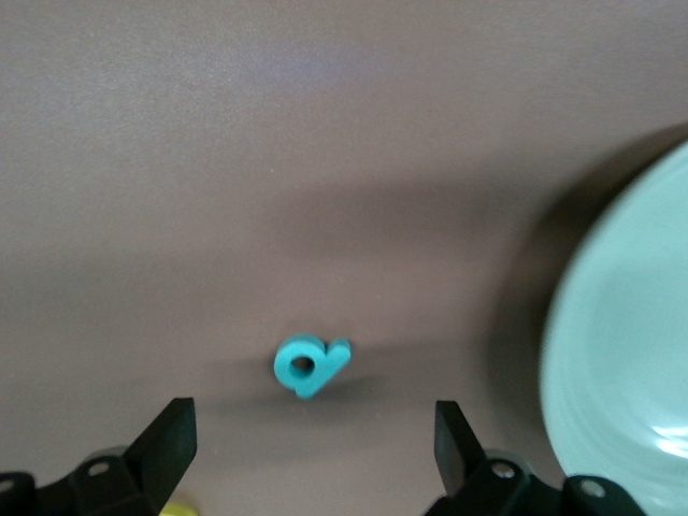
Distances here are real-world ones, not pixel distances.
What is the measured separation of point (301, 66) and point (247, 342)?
11.7 centimetres

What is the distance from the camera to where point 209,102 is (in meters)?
0.16

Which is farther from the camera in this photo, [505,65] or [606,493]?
[505,65]

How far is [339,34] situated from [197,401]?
0.17 meters

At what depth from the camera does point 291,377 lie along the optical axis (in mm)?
180

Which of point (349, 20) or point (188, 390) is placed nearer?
point (349, 20)

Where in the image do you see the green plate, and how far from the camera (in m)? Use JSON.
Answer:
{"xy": [634, 356], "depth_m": 0.181}

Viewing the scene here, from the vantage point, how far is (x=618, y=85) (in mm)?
156

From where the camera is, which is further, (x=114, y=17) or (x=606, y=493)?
(x=114, y=17)

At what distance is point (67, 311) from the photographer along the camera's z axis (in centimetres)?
18.2

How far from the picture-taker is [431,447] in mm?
198

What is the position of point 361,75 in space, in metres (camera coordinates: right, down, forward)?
(0.006, -0.070, 0.157)

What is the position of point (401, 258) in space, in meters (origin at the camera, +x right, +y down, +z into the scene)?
(0.023, 0.000, 0.175)

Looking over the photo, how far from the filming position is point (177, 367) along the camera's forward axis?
0.19 m

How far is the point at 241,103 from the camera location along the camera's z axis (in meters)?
0.16

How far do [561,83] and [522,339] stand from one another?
10.6 centimetres

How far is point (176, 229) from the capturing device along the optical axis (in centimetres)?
17.3

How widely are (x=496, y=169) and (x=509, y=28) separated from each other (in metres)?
0.05
